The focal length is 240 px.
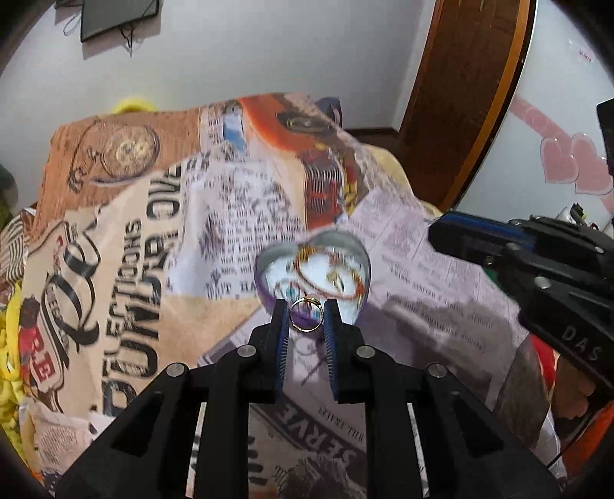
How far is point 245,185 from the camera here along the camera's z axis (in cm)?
27.0

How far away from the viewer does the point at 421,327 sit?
0.19m

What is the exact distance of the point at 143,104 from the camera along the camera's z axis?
793 mm

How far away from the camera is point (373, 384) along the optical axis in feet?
0.21

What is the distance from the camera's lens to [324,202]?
0.30 m

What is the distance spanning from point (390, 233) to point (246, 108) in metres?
0.53

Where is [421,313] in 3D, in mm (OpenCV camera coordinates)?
(106, 62, 198)

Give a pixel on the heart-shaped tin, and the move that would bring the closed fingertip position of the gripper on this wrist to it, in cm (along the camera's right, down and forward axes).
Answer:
(357, 250), offset (4.5, -3.3, 8.2)

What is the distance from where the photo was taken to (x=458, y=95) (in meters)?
1.21

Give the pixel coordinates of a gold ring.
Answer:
(306, 315)

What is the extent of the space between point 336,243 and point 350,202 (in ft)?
0.35

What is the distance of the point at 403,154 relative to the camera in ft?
5.75

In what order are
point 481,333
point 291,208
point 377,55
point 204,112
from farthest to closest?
point 377,55
point 204,112
point 291,208
point 481,333

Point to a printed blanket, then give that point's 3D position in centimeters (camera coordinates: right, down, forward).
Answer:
[127,269], at (-18.0, 2.2, 18.4)

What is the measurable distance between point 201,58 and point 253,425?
135.1cm

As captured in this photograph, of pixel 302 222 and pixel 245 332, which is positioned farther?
pixel 302 222

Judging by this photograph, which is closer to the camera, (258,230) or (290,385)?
(290,385)

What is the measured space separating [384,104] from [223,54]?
137.5cm

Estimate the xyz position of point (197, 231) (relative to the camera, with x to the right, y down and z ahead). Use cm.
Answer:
(-10.4, -1.5, 20.5)

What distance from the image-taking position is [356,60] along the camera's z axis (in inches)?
47.99
